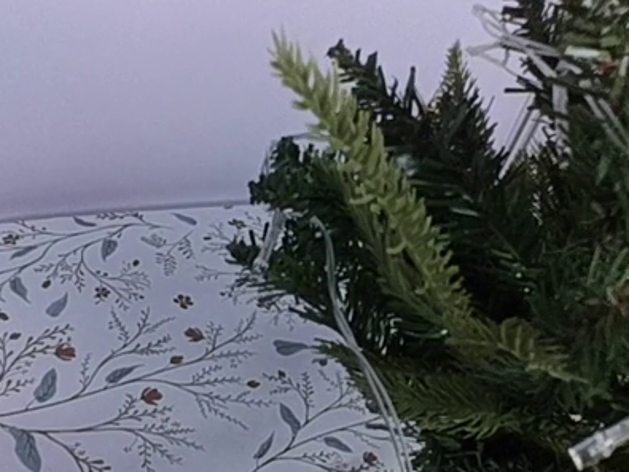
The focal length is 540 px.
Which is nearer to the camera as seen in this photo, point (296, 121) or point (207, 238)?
point (207, 238)

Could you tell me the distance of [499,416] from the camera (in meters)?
0.186

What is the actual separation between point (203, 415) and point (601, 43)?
345mm

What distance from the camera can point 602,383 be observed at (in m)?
0.092

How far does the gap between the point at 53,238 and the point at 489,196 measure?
0.418 meters

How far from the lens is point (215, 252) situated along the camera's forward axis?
529 millimetres

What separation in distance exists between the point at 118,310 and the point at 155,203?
0.645 feet

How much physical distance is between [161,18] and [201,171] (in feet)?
0.615

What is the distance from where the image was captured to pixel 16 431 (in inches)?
11.87

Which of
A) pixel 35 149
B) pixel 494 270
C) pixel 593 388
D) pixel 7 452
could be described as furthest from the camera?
pixel 35 149

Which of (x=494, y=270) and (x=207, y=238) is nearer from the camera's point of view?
(x=494, y=270)

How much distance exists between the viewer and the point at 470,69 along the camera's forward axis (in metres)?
0.731

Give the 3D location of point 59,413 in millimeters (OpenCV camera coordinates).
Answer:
(-173, 115, 324)

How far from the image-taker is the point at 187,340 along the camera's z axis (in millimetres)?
419

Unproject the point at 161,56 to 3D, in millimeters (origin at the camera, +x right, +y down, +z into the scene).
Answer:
(-148, -172, 491)

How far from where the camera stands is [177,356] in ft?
1.322

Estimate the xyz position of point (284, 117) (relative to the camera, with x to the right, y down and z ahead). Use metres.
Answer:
(-0.036, -0.137, 0.619)

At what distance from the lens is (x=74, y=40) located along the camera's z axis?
433mm

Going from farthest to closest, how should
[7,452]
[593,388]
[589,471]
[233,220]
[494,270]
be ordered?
[233,220]
[7,452]
[494,270]
[589,471]
[593,388]

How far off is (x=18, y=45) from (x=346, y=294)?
0.388 meters

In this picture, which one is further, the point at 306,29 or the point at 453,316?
the point at 306,29

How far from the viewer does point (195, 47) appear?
19.84 inches

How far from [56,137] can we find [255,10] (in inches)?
9.02
